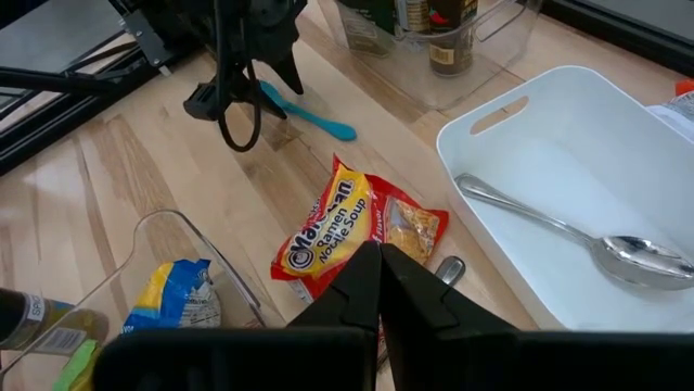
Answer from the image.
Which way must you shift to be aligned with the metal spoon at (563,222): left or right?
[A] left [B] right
[B]
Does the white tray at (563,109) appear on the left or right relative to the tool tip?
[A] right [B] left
[A]
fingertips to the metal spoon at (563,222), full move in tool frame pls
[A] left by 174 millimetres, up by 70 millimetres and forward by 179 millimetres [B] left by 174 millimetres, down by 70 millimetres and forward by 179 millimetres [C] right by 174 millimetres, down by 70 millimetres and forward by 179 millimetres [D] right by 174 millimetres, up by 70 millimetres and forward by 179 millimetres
[C]
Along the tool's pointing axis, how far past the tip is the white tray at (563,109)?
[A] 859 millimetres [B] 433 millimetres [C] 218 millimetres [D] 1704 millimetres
[C]
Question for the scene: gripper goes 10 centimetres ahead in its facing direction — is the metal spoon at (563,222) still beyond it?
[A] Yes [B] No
[A]
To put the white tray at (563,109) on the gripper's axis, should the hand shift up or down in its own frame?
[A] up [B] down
[A]
